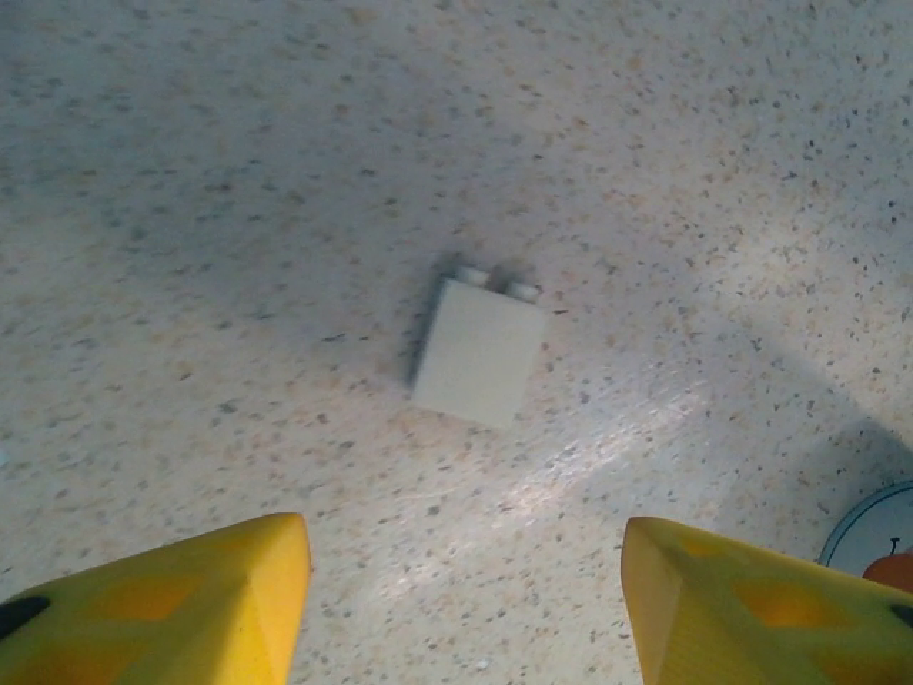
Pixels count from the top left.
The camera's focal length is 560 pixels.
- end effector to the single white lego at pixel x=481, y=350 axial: 8 centimetres
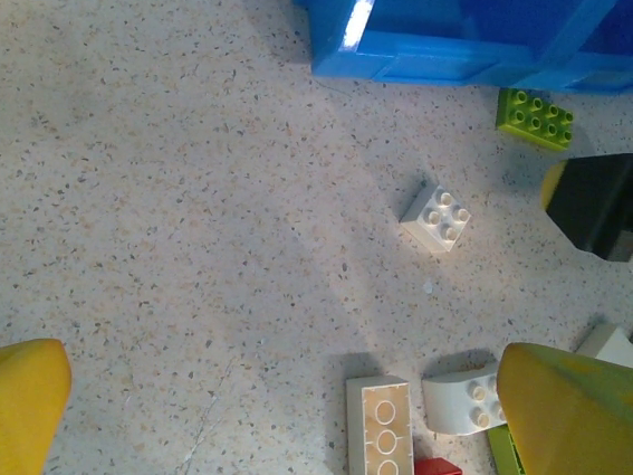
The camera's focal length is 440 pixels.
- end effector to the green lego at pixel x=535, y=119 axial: 26 centimetres
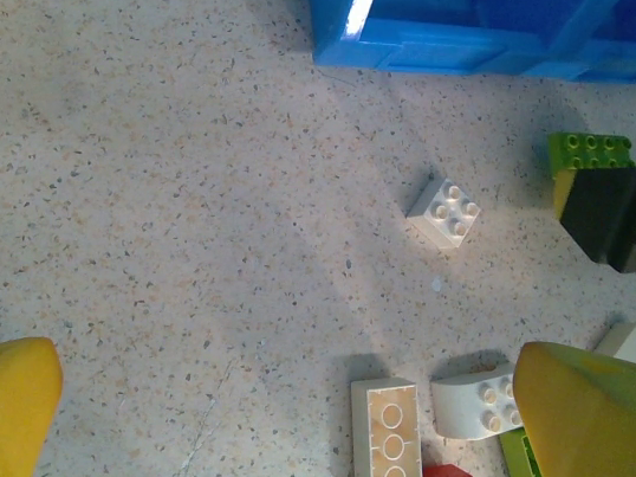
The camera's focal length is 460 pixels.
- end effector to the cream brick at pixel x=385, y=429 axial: 10 centimetres
